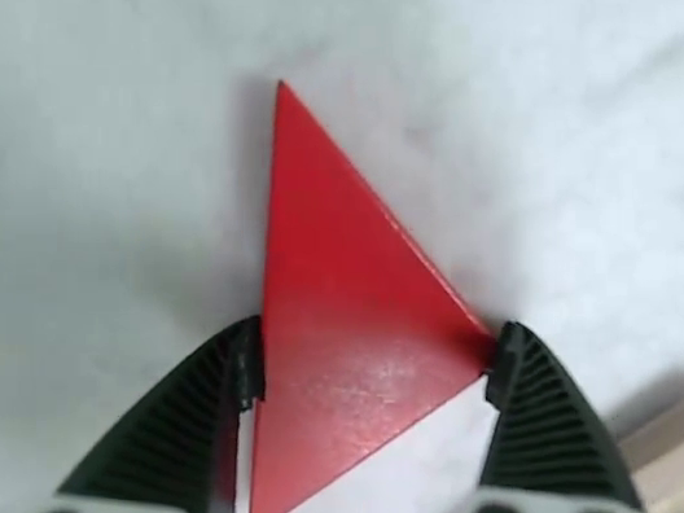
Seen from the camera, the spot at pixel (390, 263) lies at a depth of 0.123 meters.
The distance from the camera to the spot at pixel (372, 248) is 0.122 meters.
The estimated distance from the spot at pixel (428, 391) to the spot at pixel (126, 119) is 0.088 meters.
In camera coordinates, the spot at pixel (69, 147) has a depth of 0.123 meters.
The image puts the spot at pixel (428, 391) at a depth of 0.133 meters.
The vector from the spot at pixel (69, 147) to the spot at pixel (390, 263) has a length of 0.072 meters.
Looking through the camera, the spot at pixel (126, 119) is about 0.121 meters away.
